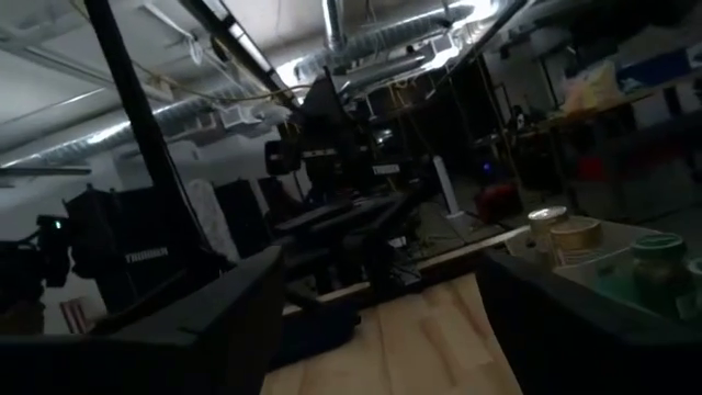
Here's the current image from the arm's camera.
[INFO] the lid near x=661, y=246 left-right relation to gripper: Right.
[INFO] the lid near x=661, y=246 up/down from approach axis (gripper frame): Down by 11.8 cm.
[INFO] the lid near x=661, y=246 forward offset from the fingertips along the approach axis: 23.0 cm.
